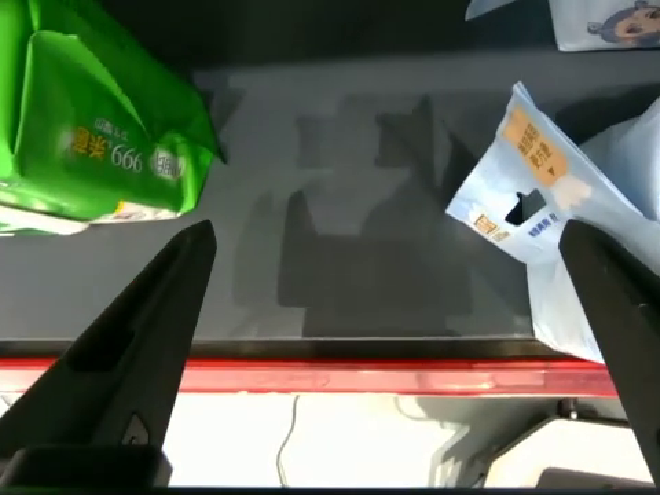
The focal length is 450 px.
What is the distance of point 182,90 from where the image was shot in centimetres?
20.4

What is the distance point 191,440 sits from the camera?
1.14 m

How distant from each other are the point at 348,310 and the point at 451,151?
86 millimetres

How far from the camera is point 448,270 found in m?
0.19

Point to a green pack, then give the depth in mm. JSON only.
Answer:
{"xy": [41, 124], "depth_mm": 126}

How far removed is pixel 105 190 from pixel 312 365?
0.354 ft

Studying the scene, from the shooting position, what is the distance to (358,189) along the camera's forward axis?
20.7cm

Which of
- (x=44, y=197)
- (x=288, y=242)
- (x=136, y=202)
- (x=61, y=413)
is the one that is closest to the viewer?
(x=61, y=413)

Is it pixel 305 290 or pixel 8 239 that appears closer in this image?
pixel 305 290

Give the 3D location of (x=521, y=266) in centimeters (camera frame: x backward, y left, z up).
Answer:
(-19.0, -8.3, -0.8)

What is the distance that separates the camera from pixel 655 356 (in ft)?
0.26

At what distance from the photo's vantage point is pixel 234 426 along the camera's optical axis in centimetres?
112.4

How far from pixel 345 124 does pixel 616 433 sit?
886 millimetres

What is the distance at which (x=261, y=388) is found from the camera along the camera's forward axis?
21.0 cm

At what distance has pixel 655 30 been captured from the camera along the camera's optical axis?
17.9 cm

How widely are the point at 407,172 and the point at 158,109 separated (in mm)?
107

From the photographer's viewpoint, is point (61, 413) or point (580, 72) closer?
point (61, 413)

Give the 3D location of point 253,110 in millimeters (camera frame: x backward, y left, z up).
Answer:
(-221, 36, 66)
